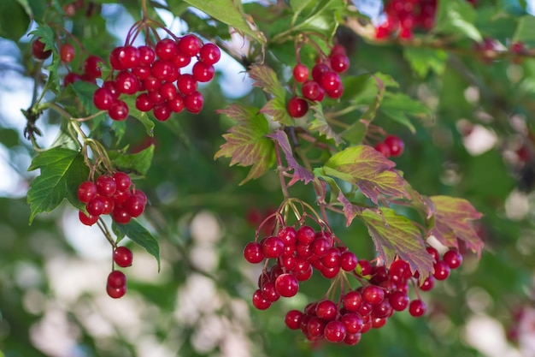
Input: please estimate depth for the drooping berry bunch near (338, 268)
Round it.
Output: About 0.45 m.
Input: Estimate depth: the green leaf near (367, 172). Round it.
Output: About 0.46 m.
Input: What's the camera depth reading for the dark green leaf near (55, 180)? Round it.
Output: About 0.46 m.
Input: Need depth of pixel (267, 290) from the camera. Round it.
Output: About 0.46 m.
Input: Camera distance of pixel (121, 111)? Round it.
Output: About 0.47 m.
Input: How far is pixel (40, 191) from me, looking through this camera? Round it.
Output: About 0.46 m.
